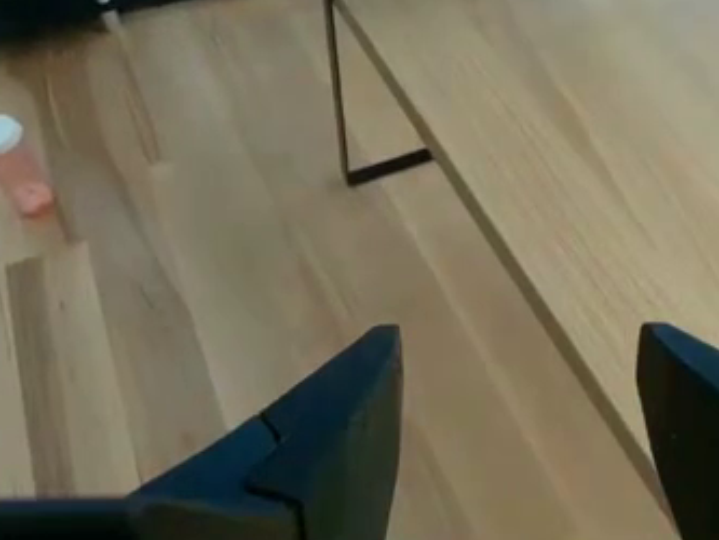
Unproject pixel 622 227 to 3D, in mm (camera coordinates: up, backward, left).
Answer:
(15, -246, -97)

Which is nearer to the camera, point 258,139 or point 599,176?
point 599,176

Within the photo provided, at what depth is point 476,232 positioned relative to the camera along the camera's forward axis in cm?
43.1

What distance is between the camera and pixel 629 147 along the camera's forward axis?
0.883 ft

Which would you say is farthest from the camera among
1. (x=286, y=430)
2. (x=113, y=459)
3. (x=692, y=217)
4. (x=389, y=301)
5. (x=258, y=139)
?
(x=258, y=139)

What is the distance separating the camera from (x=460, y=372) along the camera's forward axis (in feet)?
1.239

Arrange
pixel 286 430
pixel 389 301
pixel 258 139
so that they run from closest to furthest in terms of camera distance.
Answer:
1. pixel 286 430
2. pixel 389 301
3. pixel 258 139

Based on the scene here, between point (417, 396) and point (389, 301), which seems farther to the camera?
point (389, 301)

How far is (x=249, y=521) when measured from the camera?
0.166 feet

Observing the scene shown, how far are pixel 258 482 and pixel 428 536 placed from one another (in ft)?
0.954

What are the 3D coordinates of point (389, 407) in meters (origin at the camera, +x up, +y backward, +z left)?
(-0.018, -0.092, -0.004)

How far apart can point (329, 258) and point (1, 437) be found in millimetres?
186

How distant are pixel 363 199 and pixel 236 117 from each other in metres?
0.117

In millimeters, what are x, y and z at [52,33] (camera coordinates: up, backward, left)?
(181, -562, 231)

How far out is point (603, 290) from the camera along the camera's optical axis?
0.230 m

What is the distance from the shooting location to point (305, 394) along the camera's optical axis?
0.270ft

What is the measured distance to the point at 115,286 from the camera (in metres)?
0.423

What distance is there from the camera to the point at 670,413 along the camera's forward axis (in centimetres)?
8.9

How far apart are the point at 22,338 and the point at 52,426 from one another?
5.8 centimetres

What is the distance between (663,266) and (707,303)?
19 mm

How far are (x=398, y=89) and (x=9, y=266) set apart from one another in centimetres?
26.6

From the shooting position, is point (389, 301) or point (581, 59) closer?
point (581, 59)

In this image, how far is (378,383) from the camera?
8.6cm
